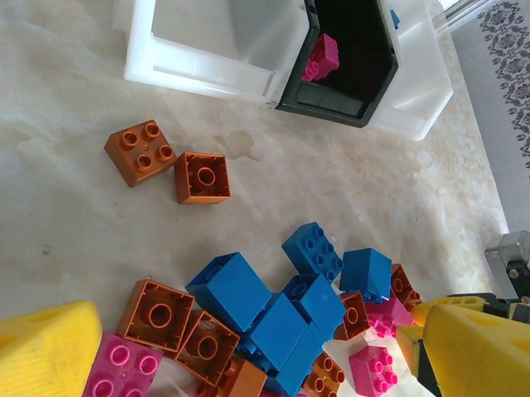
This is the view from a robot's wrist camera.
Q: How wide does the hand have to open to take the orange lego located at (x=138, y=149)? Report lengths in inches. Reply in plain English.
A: Around 1.4 inches across.
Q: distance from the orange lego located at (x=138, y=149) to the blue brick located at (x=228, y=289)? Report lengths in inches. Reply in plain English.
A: It's about 4.1 inches.
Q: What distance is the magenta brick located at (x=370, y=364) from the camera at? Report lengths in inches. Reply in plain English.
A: Maybe 10.7 inches.
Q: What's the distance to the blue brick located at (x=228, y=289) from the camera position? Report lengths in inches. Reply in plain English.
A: Estimated at 7.8 inches.
